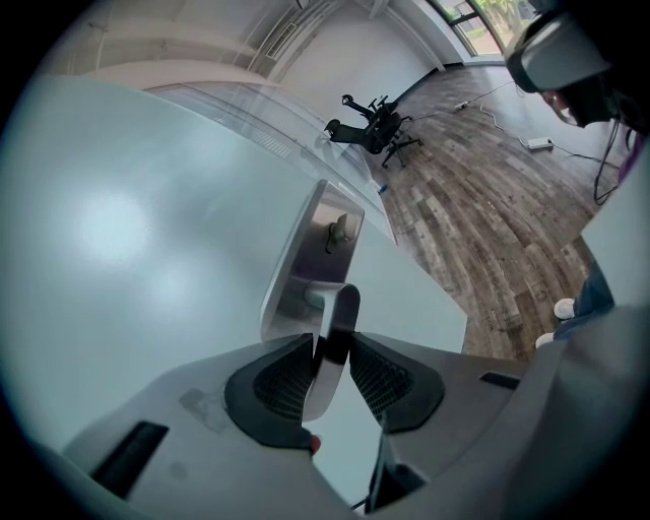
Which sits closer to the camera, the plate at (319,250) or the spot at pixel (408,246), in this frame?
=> plate at (319,250)
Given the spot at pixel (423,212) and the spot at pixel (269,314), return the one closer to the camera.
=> spot at pixel (269,314)
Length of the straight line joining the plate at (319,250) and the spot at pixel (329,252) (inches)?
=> 0.4
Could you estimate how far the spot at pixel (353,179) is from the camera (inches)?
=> 63.1
